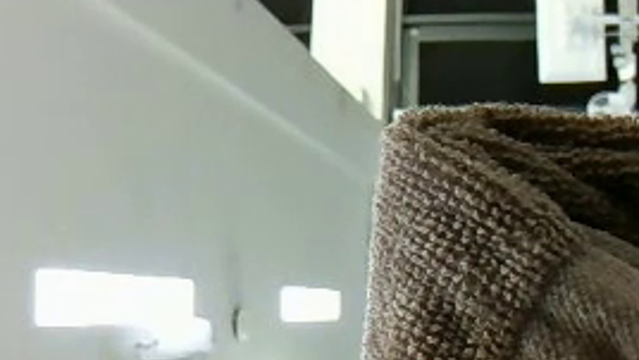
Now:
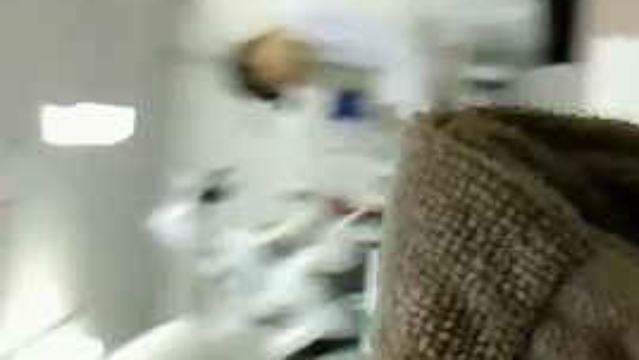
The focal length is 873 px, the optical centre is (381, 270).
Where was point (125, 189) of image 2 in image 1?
out of view
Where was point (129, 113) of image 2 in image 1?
[348, 291]
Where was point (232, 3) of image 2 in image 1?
hidden
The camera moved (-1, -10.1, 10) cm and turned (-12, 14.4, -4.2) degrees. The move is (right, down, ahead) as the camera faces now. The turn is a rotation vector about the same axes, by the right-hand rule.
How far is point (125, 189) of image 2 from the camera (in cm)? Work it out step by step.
Match in image 1: out of view, so can't triangulate
Depth ~ 485.5 cm
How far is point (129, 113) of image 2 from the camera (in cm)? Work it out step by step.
Match in image 1: (348, 291)
Lens distortion: too large to triangulate
Depth ~ 483.8 cm
